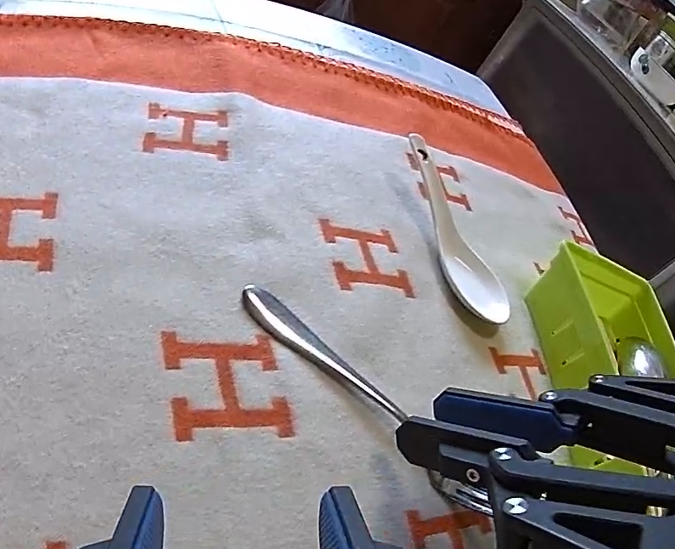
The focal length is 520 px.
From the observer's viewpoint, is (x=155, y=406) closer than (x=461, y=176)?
Yes

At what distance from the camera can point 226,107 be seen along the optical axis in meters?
0.294

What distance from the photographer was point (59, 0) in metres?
0.318

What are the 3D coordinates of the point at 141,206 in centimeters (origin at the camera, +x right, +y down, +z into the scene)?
(-8.6, -3.3, 22.2)

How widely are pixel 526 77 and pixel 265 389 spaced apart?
923mm

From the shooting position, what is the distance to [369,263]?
26.7 cm

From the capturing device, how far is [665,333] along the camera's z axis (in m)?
0.325

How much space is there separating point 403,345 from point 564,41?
0.840 meters

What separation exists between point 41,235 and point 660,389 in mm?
258

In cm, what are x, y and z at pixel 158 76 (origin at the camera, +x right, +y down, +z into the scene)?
(-10.2, -12.4, 29.1)

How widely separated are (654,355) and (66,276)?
360 mm

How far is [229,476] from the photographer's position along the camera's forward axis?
0.549ft

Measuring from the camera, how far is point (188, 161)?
254 millimetres

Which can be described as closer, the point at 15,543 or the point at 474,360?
the point at 15,543

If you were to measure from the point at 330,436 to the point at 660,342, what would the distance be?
0.273 meters

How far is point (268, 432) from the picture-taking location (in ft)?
0.606

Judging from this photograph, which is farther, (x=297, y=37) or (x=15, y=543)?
(x=297, y=37)

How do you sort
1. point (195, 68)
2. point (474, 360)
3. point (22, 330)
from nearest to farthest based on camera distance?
1. point (22, 330)
2. point (474, 360)
3. point (195, 68)

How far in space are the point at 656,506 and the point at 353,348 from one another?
14.4cm

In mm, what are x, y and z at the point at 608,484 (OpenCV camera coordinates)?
(79, 53, 124)

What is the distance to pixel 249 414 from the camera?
0.608ft

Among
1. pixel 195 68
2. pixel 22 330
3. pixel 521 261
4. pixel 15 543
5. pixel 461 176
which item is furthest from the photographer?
pixel 461 176

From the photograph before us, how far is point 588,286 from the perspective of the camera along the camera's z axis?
0.336m
